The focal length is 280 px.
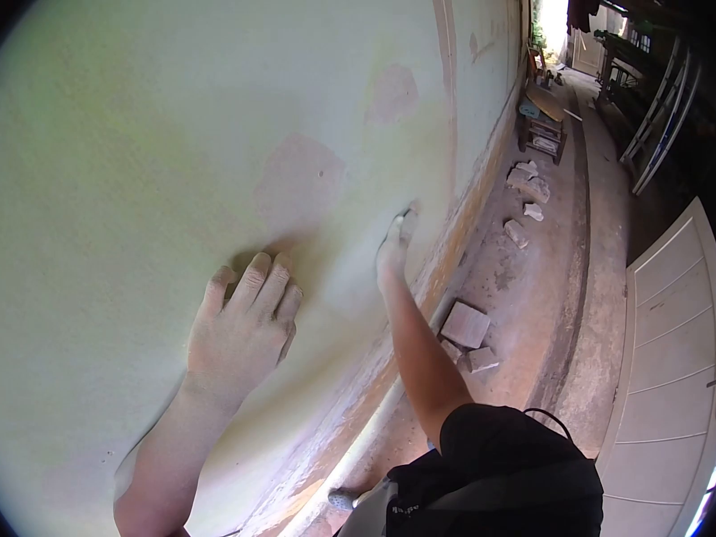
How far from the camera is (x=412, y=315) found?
0.456m

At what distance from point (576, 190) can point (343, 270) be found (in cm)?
258.1

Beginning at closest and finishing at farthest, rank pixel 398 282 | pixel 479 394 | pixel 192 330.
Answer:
pixel 192 330, pixel 398 282, pixel 479 394

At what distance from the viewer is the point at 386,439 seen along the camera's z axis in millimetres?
1189

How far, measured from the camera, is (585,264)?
1.524 meters

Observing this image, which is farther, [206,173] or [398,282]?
[398,282]

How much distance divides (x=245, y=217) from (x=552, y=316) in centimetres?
177.0

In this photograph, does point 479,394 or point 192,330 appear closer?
point 192,330

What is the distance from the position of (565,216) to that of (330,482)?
8.122 feet

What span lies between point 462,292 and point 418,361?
1.278 metres

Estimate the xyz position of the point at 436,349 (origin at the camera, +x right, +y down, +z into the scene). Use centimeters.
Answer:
(12.7, 13.1, 42.2)

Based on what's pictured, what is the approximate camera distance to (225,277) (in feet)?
0.674

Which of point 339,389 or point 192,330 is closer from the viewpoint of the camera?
point 192,330

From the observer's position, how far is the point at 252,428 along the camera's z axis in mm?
356

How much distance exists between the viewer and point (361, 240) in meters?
0.432

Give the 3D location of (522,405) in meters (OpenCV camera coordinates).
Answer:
(0.900, 0.734, 1.164)

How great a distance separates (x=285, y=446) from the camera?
1.650 ft

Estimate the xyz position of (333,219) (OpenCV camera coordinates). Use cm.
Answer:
(-3.1, -6.3, 34.5)

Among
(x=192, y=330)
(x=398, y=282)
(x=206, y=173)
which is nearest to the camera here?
(x=206, y=173)

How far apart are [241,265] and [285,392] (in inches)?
10.36

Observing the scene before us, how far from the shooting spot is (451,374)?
15.69 inches

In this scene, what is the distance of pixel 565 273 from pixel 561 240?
277 millimetres

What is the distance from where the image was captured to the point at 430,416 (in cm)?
36.7
